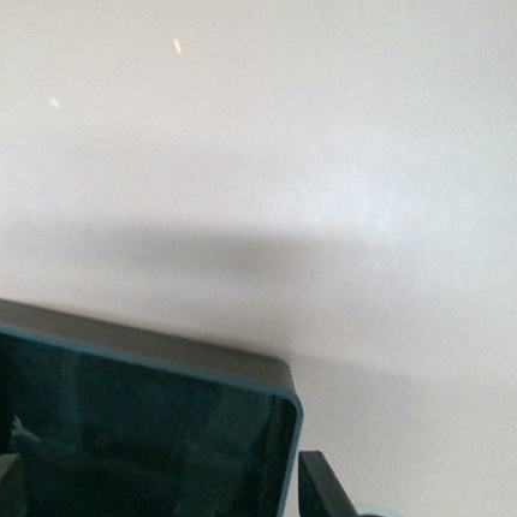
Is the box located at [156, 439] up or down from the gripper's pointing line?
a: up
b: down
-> b
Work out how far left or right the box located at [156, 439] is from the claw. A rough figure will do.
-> 0.02 meters to the left
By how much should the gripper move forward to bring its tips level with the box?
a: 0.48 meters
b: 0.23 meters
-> b
